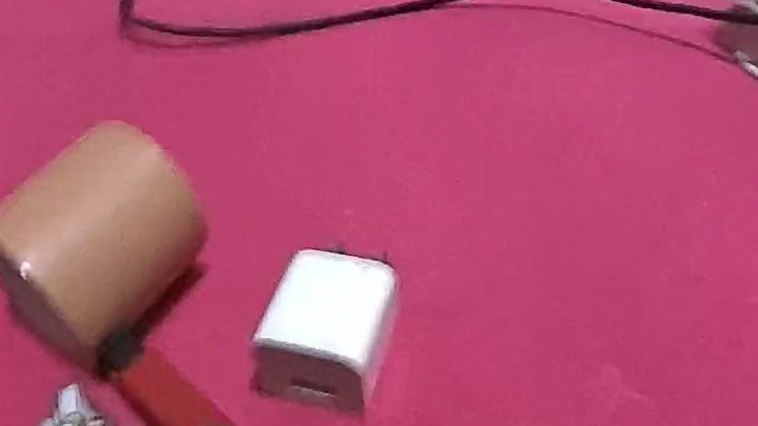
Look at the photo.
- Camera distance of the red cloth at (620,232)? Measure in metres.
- 0.194 m
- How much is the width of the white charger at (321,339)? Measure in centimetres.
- 2.8 cm
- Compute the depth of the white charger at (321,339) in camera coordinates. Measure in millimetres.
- 137 mm
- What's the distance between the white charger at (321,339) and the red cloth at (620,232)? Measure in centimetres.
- 10.6 cm
